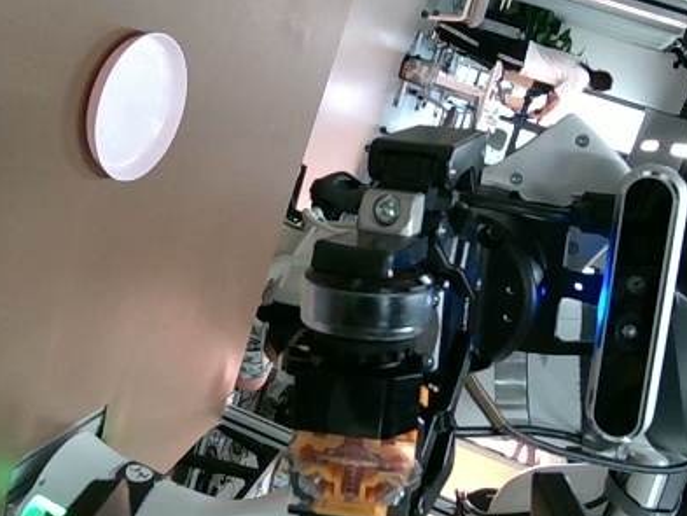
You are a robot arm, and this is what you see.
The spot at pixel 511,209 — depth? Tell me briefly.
Its depth is about 0.275 meters.

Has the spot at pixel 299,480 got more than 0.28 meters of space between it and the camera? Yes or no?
No

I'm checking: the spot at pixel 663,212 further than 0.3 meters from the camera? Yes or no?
No

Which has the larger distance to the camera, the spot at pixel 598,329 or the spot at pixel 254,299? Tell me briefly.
The spot at pixel 254,299 is farther.

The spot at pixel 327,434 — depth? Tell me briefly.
Maybe 0.212 meters.

